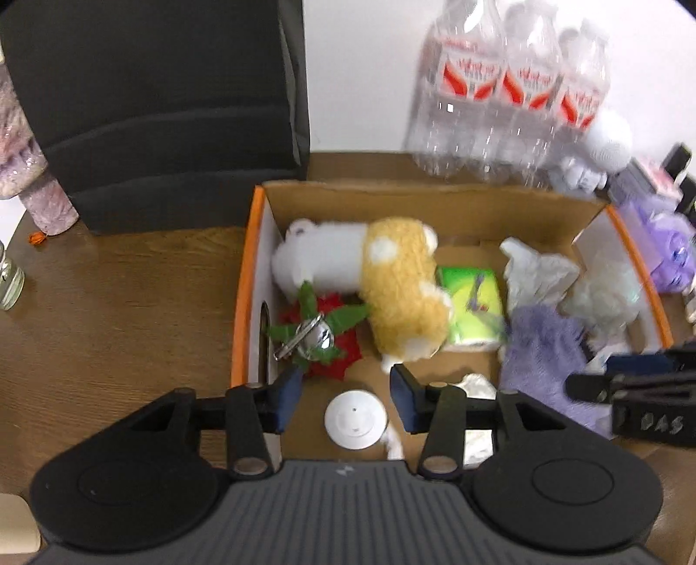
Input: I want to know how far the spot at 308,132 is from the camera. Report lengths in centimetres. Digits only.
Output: 31.3
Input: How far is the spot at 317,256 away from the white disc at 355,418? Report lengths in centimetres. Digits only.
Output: 11.0
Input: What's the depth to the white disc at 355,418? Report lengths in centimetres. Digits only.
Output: 20.1
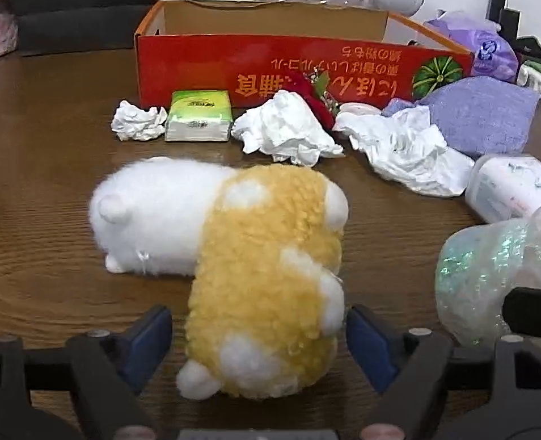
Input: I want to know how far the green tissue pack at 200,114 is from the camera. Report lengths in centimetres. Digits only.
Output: 31.0
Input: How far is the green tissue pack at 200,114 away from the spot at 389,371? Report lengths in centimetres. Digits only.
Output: 25.4
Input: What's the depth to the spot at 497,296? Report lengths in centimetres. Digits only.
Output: 14.8
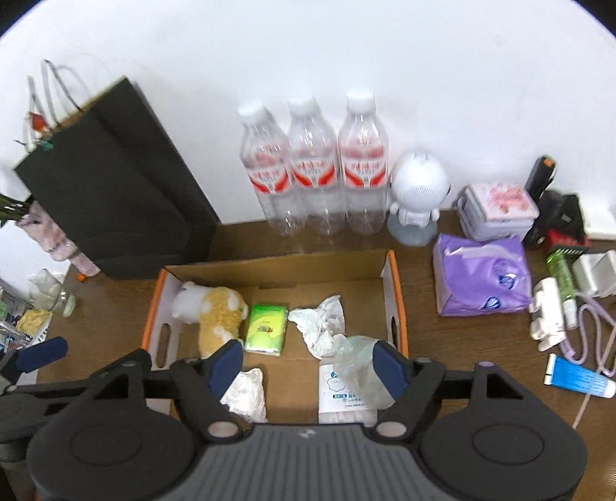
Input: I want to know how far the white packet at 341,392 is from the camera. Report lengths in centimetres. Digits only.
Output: 29.1
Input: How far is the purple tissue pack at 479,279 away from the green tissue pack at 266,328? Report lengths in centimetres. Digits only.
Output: 28.4
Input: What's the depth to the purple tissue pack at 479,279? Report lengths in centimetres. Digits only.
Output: 31.4
